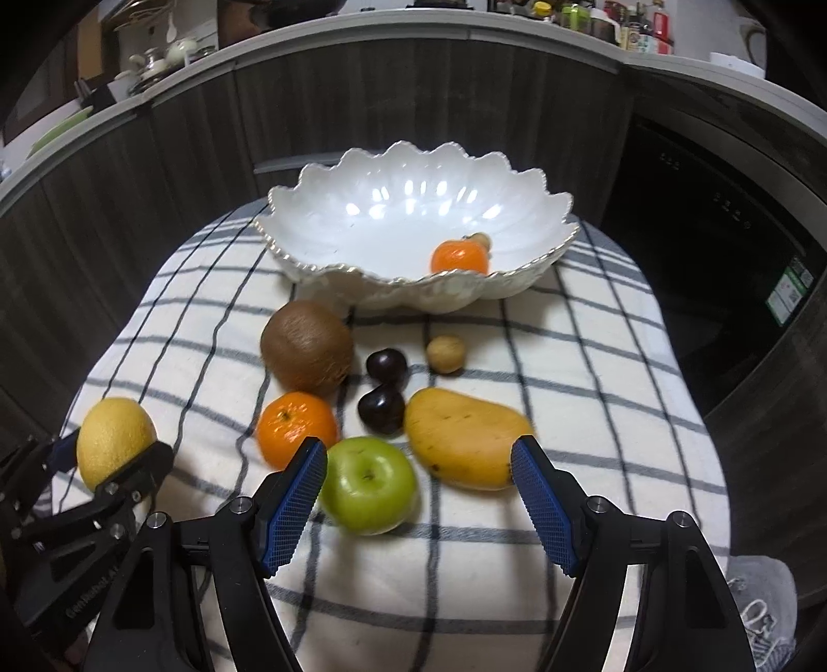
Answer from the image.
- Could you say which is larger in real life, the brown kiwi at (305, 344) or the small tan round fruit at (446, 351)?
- the brown kiwi
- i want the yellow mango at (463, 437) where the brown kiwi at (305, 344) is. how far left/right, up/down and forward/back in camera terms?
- left 8.6 cm, up 4.6 cm, forward 2.4 cm
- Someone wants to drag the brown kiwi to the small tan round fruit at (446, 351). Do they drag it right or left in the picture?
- right
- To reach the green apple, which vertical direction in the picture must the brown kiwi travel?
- down
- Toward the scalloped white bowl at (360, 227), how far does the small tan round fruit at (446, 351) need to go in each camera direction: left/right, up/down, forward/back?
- left 8.0 cm, up 13.6 cm, forward 12.0 cm
